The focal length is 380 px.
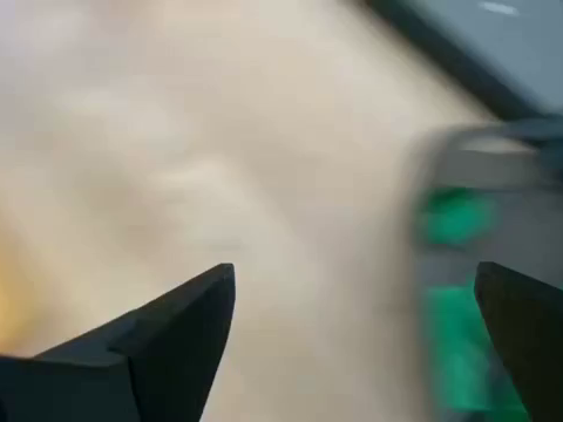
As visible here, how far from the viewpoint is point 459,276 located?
218 millimetres

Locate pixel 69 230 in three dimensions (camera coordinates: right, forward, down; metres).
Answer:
(-0.137, 0.259, 0.013)

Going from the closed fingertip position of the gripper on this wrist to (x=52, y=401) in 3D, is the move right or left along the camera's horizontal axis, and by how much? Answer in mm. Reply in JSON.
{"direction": "left", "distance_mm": 48}

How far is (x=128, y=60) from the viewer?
28.2cm

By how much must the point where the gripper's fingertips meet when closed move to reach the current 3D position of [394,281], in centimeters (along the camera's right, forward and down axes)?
(4.9, 12.0, 2.5)

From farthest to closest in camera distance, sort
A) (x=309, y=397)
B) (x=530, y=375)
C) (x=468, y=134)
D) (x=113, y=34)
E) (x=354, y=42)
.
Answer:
1. (x=113, y=34)
2. (x=354, y=42)
3. (x=468, y=134)
4. (x=309, y=397)
5. (x=530, y=375)

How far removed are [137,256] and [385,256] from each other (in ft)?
0.516

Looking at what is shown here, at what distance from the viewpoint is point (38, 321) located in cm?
24.8

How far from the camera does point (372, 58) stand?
0.261m

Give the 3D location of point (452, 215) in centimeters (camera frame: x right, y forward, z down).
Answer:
(10.8, 22.9, 0.3)

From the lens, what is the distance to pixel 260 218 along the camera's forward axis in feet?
0.807

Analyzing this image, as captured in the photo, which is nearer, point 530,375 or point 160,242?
point 530,375

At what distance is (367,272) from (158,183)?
148 mm

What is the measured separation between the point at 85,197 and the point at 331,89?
0.592ft

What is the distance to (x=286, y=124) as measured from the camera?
258 millimetres

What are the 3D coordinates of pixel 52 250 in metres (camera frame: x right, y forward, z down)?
(-0.147, 0.257, 0.025)

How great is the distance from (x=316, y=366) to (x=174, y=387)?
0.165 meters

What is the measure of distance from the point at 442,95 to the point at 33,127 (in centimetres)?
28.4

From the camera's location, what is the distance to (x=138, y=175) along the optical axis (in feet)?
0.859

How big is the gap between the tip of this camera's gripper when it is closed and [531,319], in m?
0.046

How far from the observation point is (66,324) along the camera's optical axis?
0.806 feet

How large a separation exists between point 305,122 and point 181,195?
9.6 centimetres

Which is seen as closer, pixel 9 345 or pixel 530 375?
pixel 530 375

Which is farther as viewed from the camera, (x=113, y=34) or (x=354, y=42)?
(x=113, y=34)

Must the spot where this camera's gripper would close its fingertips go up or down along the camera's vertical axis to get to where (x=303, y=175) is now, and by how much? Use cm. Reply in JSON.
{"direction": "up", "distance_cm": 4.3}

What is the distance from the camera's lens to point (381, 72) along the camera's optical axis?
0.258 meters

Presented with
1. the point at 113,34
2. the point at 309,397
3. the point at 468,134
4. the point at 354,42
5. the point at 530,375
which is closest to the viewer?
the point at 530,375
